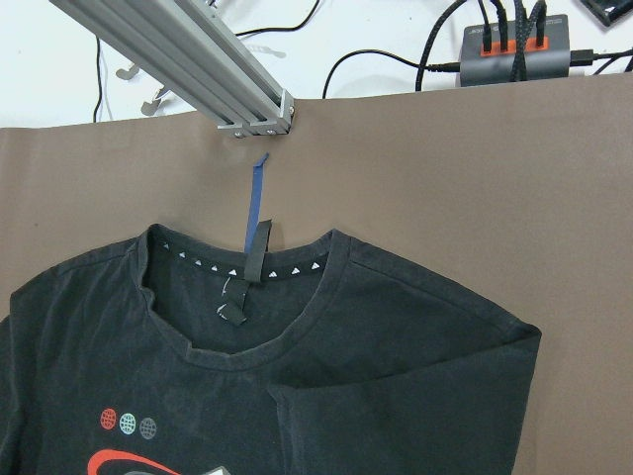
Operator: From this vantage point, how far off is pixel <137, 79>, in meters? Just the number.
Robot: 0.641
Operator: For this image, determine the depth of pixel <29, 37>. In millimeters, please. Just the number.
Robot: 754
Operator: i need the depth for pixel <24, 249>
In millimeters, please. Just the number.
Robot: 508
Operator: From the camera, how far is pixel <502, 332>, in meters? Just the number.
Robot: 0.311
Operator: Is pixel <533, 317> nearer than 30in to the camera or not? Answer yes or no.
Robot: Yes.
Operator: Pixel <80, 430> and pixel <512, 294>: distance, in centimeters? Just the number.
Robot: 39.9
